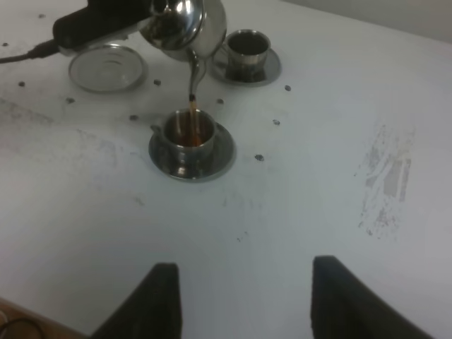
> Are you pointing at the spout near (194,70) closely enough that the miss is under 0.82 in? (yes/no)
No.
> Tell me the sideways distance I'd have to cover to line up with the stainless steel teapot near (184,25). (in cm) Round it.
It comes to 4 cm to the left.
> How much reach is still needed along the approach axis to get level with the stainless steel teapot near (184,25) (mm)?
Approximately 282 mm.
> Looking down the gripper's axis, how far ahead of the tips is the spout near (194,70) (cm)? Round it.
31 cm or so.
